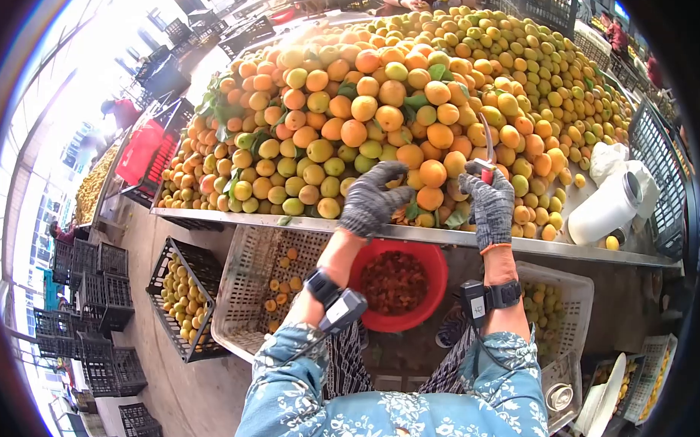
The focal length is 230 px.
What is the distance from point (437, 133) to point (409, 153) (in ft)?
0.224

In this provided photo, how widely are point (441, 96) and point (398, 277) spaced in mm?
565

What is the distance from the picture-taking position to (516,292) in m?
0.251

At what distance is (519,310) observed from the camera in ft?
0.809

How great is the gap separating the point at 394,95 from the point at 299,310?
1.307 ft

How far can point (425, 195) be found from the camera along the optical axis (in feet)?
1.353

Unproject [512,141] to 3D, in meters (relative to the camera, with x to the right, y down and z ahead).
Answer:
(0.322, -0.161, 0.363)

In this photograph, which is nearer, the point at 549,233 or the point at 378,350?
the point at 549,233

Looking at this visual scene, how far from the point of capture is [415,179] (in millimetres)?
425

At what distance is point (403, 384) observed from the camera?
66.2 centimetres

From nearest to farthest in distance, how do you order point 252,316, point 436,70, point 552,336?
point 436,70 → point 552,336 → point 252,316

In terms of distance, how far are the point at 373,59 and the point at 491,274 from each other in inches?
17.56

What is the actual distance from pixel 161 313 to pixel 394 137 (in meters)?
1.115

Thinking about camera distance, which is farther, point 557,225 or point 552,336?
point 552,336

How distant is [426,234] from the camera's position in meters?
0.533

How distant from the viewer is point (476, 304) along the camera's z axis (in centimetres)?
27.8

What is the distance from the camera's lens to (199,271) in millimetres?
793

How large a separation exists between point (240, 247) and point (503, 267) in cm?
75.2

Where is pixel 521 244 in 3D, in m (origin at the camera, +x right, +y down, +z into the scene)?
(0.335, 0.043, 0.361)

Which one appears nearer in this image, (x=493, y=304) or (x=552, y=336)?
(x=493, y=304)

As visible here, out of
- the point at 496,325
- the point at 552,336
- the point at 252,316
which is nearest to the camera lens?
the point at 496,325

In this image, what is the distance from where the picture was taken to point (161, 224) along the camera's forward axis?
1246 mm

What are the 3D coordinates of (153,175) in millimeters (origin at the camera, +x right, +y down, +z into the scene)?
(-790, -194, 675)
